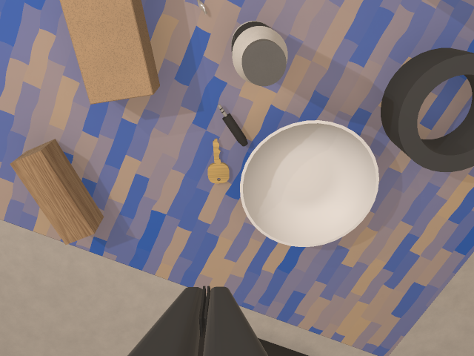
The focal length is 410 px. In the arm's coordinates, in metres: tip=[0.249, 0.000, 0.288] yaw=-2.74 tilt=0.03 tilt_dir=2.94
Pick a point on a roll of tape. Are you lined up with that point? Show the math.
Roll of tape: pixel (409, 101)
Where the gripper would land: (219, 103)
Gap right in the picture ≈ 0.173 m
Gap up in the picture ≈ 0.010 m
Picture right, in the arm's axes = (cos(yaw), sin(yaw)) = (cos(-2.74), sin(-2.74)) = (-0.920, -0.391)
Picture up, in the arm's axes = (-sin(yaw), cos(yaw)) = (0.391, -0.920)
Move = gap right × picture right + gap up × picture up = 0.173 × (-0.920, -0.391) + 0.010 × (0.391, -0.920) = (-0.155, -0.077) m
Target = tip + move = (0.249, 0.000) + (-0.155, -0.077) = (0.094, -0.077) m
Length of the move = √((-0.155)² + (-0.077)²) = 0.173 m
Lined up (within 0.02 m)? 0.173 ≥ 0.02, so no
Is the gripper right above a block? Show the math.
Block: pixel (58, 191)
Where the gripper would land: (219, 103)
Gap right in the picture ≈ -0.163 m
Gap up in the picture ≈ -0.077 m
Picture right, in the arm's axes = (cos(yaw), sin(yaw)) = (cos(-2.74), sin(-2.74)) = (-0.920, -0.391)
Picture up, in the arm's axes = (-sin(yaw), cos(yaw)) = (0.391, -0.920)
Move = gap right × picture right + gap up × picture up = -0.163 × (-0.920, -0.391) + (-0.077) × (0.391, -0.920) = (0.120, 0.135) m
Target = tip + move = (0.249, 0.000) + (0.120, 0.135) = (0.369, 0.135) m
Length of the move = √(0.120² + 0.135²) = 0.181 m
Lined up (within 0.02 m)? 0.181 ≥ 0.02, so no
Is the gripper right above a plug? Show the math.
Plug: pixel (233, 127)
Where the gripper would land: (219, 103)
Gap right in the picture ≈ 0.013 m
Gap up in the picture ≈ -0.022 m
Picture right, in the arm's axes = (cos(yaw), sin(yaw)) = (cos(-2.74), sin(-2.74)) = (-0.920, -0.391)
Picture up, in the arm's axes = (-sin(yaw), cos(yaw)) = (0.391, -0.920)
Move = gap right × picture right + gap up × picture up = 0.013 × (-0.920, -0.391) + (-0.022) × (0.391, -0.920) = (-0.021, 0.015) m
Target = tip + move = (0.249, 0.000) + (-0.021, 0.015) = (0.228, 0.015) m
Length of the move = √((-0.021)² + 0.015²) = 0.026 m
Lined up (within 0.02 m)? 0.026 ≥ 0.02, so no
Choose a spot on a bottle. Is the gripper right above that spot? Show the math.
Bottle: pixel (259, 53)
Where the gripper would land: (219, 103)
Gap right in the picture ≈ 0.030 m
Gap up in the picture ≈ 0.063 m
Picture right, in the arm's axes = (cos(yaw), sin(yaw)) = (cos(-2.74), sin(-2.74)) = (-0.920, -0.391)
Picture up, in the arm's axes = (-sin(yaw), cos(yaw)) = (0.391, -0.920)
Move = gap right × picture right + gap up × picture up = 0.030 × (-0.920, -0.391) + 0.063 × (0.391, -0.920) = (-0.003, -0.070) m
Target = tip + move = (0.249, 0.000) + (-0.003, -0.070) = (0.246, -0.070) m
Length of the move = √((-0.003)² + (-0.070)²) = 0.070 m
Lined up (within 0.02 m)? 0.070 ≥ 0.02, so no
